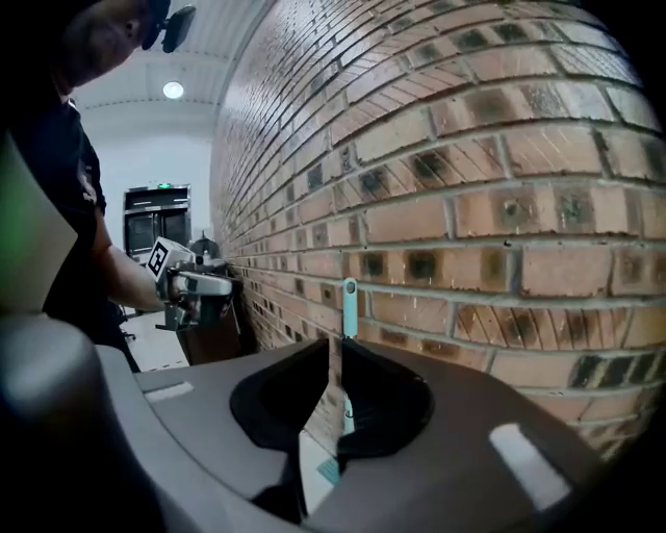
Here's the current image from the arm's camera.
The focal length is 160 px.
**Which sits closer to the camera, pixel x=358, y=245 or pixel x=260, y=288, in this frame?**
pixel x=358, y=245

**Work out whether the handle at x=351, y=307 or pixel x=207, y=210 is the more distant one.**
pixel x=207, y=210

**From the camera, how far is pixel x=254, y=235? In millimeters, please. Just the number.**
623

**What's the z-distance of pixel x=443, y=334 from the camera? In millimeters, please. Just the number.**
169

**Depth of pixel x=343, y=161 from the viewer? In millimeters, please. Just the number.**
239

